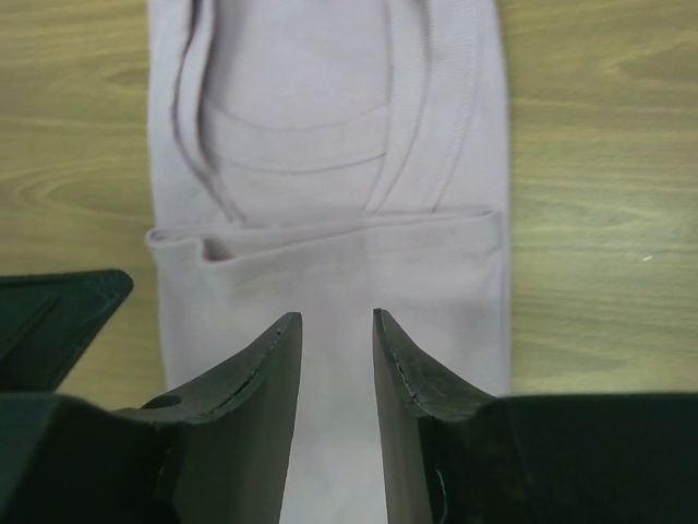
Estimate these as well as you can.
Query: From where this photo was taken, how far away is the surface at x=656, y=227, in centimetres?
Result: roughly 20.7 centimetres
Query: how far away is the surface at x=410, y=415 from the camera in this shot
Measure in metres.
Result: roughly 0.061 metres
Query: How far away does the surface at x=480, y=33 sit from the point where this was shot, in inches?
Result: roughly 8.7 inches
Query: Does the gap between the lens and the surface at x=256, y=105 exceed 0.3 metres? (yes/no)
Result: no
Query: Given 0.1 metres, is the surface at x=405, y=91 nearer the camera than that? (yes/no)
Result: no
